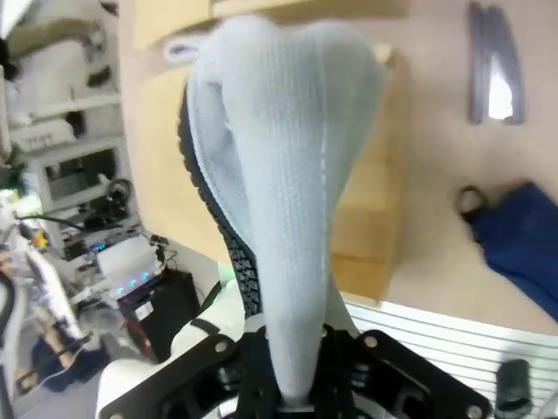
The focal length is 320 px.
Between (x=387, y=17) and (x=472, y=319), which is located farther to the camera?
(x=472, y=319)

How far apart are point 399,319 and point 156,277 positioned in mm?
1982

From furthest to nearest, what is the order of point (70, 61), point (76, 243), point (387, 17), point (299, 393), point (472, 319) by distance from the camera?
point (70, 61), point (76, 243), point (472, 319), point (387, 17), point (299, 393)

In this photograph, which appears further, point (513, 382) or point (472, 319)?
point (513, 382)

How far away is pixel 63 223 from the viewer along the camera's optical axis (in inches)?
60.27

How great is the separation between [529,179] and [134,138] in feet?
1.931

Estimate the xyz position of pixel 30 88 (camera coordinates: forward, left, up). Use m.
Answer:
(2.456, 2.728, 1.385)

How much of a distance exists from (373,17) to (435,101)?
10.7cm

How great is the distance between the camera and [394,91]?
290 millimetres

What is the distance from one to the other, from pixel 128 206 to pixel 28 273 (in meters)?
1.237

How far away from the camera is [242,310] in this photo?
1.844ft

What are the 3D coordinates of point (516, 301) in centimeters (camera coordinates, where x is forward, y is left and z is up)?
(28.6, -28.0, -10.2)

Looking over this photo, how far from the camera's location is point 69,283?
68.17 inches

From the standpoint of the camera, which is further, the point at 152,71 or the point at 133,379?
the point at 152,71

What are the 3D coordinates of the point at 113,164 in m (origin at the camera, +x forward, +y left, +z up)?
(1.913, 1.125, 0.344)

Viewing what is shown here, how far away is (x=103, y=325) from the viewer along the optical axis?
6.484 feet

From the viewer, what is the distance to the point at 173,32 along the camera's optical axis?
31.9cm

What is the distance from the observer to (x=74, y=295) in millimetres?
1697

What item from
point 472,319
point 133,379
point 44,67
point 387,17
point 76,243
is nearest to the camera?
point 387,17

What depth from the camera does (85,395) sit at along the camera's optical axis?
2.008 metres

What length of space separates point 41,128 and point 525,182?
9.652ft

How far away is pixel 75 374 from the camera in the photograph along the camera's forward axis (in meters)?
1.710

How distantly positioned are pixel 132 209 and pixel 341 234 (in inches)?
77.07
